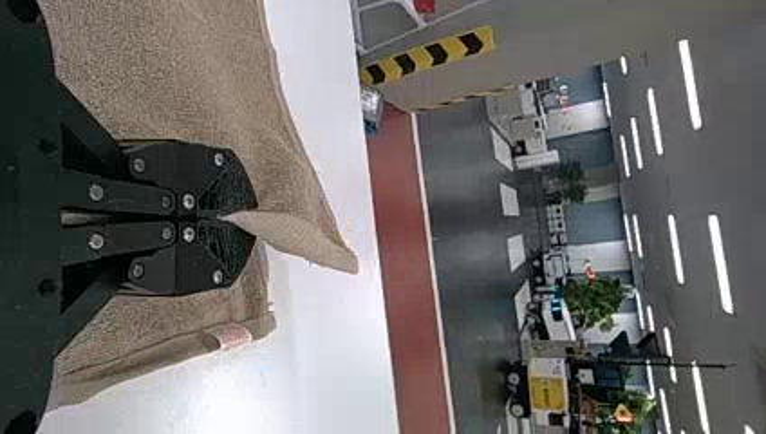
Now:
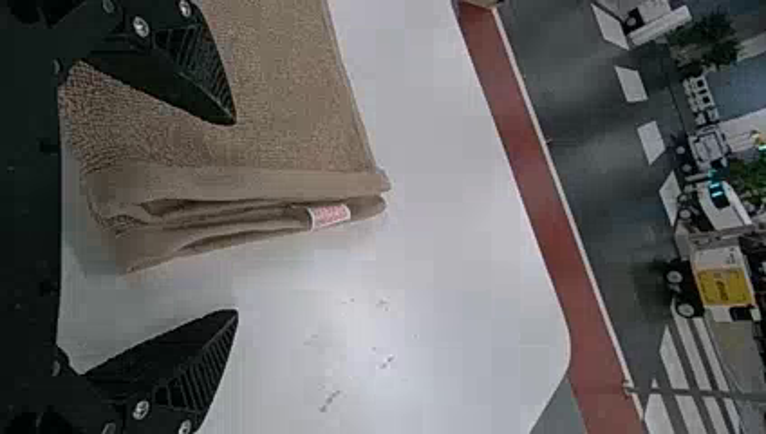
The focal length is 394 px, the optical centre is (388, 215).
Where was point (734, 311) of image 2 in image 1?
[551, 417]
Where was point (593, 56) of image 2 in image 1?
[484, 170]
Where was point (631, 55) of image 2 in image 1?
[513, 175]
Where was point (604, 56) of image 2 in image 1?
[492, 172]
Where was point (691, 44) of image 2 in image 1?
[556, 178]
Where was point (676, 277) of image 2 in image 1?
[515, 379]
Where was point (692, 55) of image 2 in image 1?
[556, 187]
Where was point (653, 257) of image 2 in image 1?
[500, 357]
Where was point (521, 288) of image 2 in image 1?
out of view
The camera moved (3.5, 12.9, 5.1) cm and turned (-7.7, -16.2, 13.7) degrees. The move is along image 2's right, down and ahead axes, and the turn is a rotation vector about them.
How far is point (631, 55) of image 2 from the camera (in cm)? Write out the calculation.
Match in image 1: (513, 175)
Lens distortion: small
Corrected for the turn = (513, 175) rotated by (7.7, 16.2, -13.7) degrees = (634, 62)
Disparity in y = 62 - 55 = 7 px, too small to triangulate
Estimated depth ~ 669.3 cm
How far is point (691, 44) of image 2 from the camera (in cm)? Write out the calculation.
Match in image 1: (556, 178)
Lens distortion: small
Corrected for the turn = (556, 178) rotated by (7.7, 16.2, -13.7) degrees = (693, 48)
Disparity in y = 48 - 44 = 4 px, too small to triangulate
Estimated depth ~ 978.2 cm
